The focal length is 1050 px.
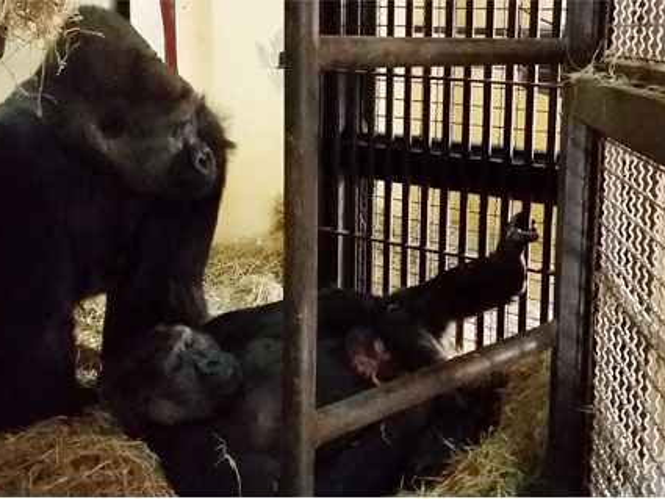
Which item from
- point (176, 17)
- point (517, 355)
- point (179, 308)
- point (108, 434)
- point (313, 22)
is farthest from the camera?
point (176, 17)

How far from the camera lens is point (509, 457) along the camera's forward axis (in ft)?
6.28

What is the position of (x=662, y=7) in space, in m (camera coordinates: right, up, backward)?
(0.47, 0.35, -1.50)

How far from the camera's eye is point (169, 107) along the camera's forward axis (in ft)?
7.92

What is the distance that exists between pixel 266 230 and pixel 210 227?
3.37 ft

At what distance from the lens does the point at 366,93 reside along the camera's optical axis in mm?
2843

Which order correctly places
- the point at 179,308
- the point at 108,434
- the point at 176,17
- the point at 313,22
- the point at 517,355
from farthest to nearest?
the point at 176,17, the point at 179,308, the point at 108,434, the point at 517,355, the point at 313,22

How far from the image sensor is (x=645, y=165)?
1.42 meters

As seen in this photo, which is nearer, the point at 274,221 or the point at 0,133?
the point at 0,133

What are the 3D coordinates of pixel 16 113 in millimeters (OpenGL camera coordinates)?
(-709, 306, -2365)

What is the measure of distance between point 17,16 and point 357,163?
1.04 m

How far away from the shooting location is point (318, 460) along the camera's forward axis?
6.59ft

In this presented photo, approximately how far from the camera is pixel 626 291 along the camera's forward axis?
152 cm

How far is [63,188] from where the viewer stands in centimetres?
237

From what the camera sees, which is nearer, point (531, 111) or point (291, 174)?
point (291, 174)

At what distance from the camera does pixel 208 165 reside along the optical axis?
2.45 meters

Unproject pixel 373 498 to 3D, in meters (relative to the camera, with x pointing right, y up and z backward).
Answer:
(0.07, -0.44, -1.87)

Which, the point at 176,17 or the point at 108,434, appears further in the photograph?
the point at 176,17

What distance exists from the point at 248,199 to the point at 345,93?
0.85 m

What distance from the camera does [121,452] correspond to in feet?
6.41

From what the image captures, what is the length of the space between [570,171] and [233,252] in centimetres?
204

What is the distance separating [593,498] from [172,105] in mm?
1313

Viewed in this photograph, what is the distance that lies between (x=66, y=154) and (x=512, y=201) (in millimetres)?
1090
